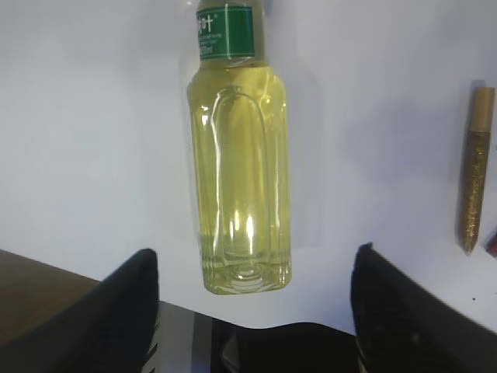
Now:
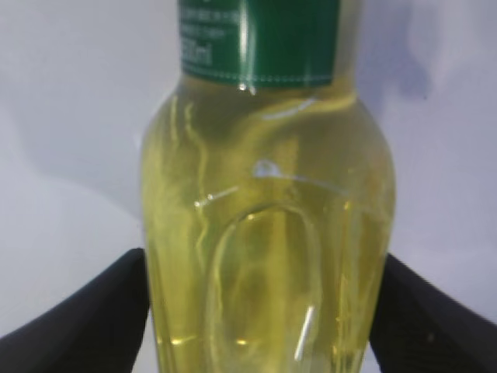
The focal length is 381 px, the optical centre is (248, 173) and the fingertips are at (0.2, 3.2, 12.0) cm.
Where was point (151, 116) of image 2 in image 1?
[189, 82]
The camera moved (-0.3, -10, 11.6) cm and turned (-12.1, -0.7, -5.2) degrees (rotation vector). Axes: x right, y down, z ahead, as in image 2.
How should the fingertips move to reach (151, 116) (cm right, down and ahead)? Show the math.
Same point in image 1: (189, 82)
Lens distortion: small
With the camera's turn undone = (189, 82) rotated by (12.1, 0.7, 5.2) degrees = (202, -14)
Shift in y = -14 - 116 = -130 px
Pixels from centre = -14 - 173 = -187 px
Depth = (focal length * move down - pixels from centre * move ahead) / shift = (381 * (-10) - (-187) * 11.6) / (-130) = (-3810 - (-2169.2)) / (-130) = -1640.8 / (-130) = 12.6 cm
Right of the camera = (x - centre x) * depth / focal length = (151 - 248) * 12.6 / 381 = -3.2 cm
Down from the camera = (y - centre y) * depth / focal length = (116 - 173) * 12.6 / 381 = -1.9 cm
Offset = (right, down, depth) - fingertips = (-3.2, -1.9, 12.6) - (0.2, 3.2, 12.0) = (-3.4, -5.1, 0.6) cm
Would closing now pinch that exact spot? no
